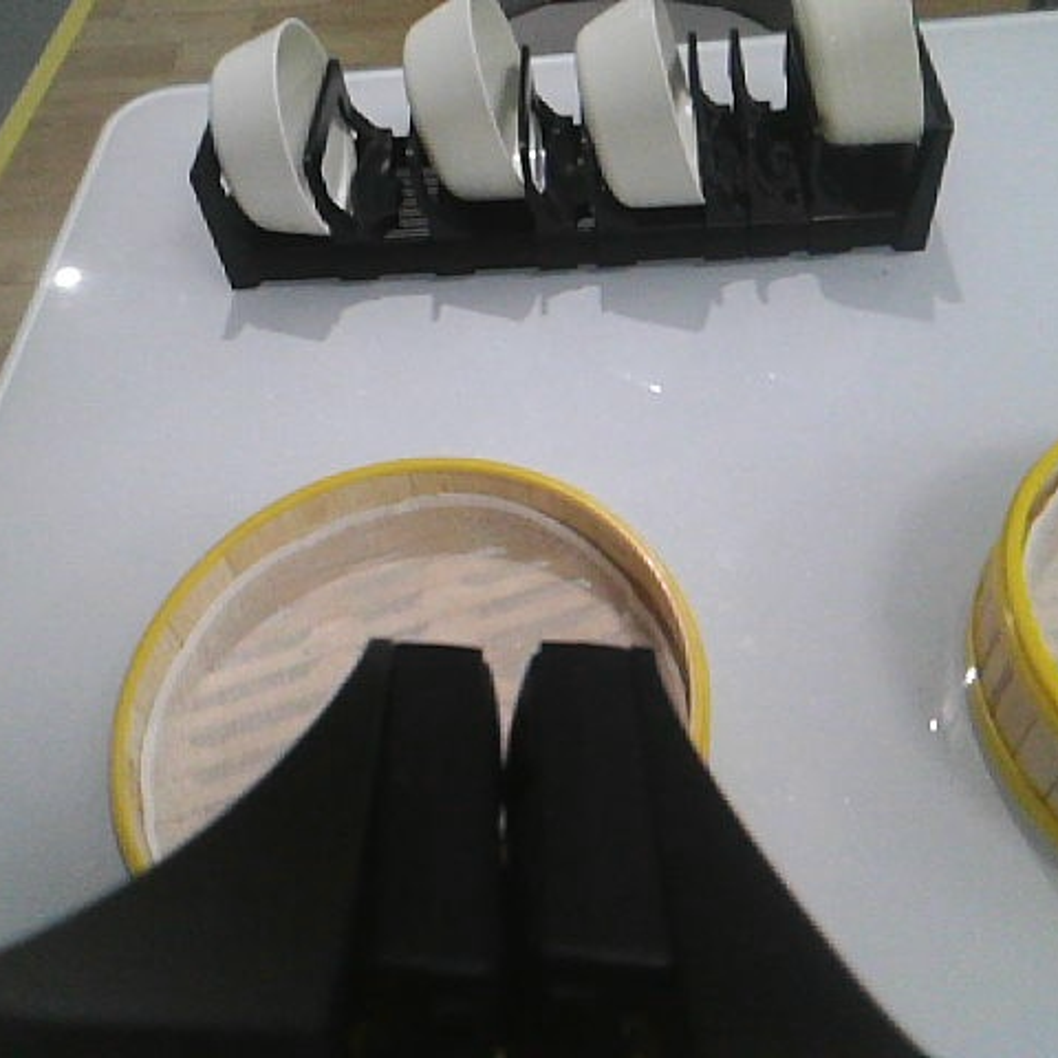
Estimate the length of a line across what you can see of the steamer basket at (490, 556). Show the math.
True size ≈ 21.4 cm
Edges: (122, 696), (671, 578)
Size in the image = √((671 − 122)² + (696 − 578)²) = 562 px
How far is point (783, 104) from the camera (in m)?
0.698
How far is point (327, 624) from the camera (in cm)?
46.8
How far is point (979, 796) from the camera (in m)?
0.414
